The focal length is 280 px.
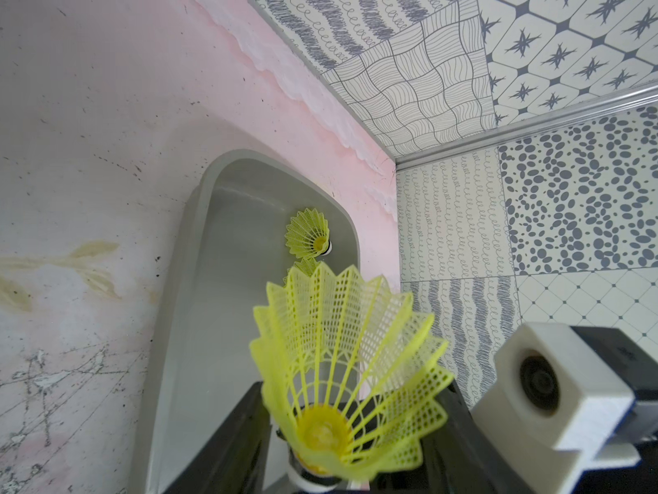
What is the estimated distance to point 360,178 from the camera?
1.924ft

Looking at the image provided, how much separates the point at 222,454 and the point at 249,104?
367 millimetres

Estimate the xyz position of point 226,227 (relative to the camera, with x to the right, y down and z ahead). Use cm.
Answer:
(-11.0, -2.0, 30.7)

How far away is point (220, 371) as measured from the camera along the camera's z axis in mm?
287

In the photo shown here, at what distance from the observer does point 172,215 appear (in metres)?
0.267

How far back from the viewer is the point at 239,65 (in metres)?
0.349

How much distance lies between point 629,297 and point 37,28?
2.905 ft

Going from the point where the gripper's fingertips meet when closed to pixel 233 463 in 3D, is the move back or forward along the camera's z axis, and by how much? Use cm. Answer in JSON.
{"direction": "back", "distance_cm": 2.8}

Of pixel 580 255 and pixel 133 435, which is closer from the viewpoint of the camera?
pixel 133 435

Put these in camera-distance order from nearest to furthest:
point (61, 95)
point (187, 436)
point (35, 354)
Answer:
point (35, 354)
point (61, 95)
point (187, 436)

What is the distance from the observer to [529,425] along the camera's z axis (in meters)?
0.097

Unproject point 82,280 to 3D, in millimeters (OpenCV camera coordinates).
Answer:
(-176, 22, 212)

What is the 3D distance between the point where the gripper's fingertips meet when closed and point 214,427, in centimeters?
24.2

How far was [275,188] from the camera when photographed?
332 mm

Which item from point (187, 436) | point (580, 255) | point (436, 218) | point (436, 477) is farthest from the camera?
point (436, 218)

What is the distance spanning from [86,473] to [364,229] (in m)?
0.482

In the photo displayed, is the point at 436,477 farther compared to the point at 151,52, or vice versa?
the point at 151,52

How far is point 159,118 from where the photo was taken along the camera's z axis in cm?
26.5

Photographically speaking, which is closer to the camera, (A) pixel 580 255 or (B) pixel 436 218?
(A) pixel 580 255

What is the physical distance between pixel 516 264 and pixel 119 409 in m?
0.735

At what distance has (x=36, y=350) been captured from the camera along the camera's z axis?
0.624 ft

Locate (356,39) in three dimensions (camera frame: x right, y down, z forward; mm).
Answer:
(47, -328, 457)

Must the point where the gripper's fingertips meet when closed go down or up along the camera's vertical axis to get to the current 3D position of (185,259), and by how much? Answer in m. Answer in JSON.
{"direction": "up", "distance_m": 0.040}

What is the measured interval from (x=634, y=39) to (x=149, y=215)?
773mm

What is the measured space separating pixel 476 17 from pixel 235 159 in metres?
0.441

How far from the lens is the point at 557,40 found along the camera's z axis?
0.442 metres

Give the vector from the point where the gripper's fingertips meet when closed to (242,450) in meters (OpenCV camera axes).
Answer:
(-0.028, 0.000, -0.023)
